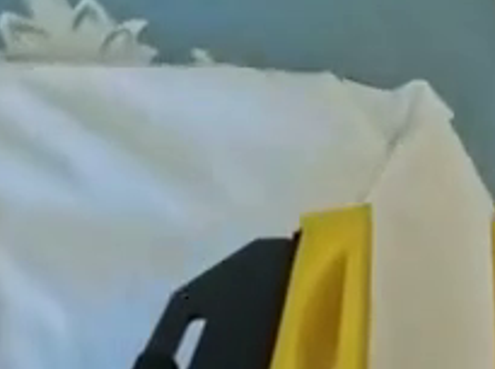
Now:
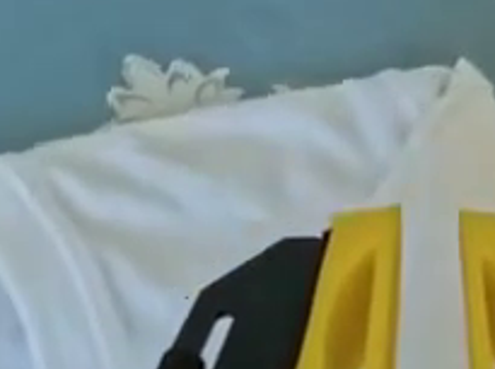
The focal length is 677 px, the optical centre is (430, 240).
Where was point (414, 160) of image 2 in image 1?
[337, 172]
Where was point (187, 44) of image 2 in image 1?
out of view
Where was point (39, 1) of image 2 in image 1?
out of view
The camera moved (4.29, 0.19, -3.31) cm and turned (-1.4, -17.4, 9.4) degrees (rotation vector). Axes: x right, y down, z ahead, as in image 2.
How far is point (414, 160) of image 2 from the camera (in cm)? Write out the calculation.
In image 1: (337, 172)
Lens distortion: small
Without the rotation = (337, 172) rotated by (1.4, 17.4, -9.4) degrees = (532, 154)
Shift in x = 532 - 414 = 118 px
Pixels from centre = 532 - 430 = 102 px
Depth = (focal length * move right - pixels from centre * move ahead) / shift = (677 * 4.29 - 102 * (-3.31)) / 118 = (2904.33 - (-337.62)) / 118 = 3241.95 / 118 = 27.5 cm
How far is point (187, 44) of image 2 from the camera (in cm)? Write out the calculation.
In image 1: out of view, so can't triangulate
Estimated depth ≈ 27.6 cm
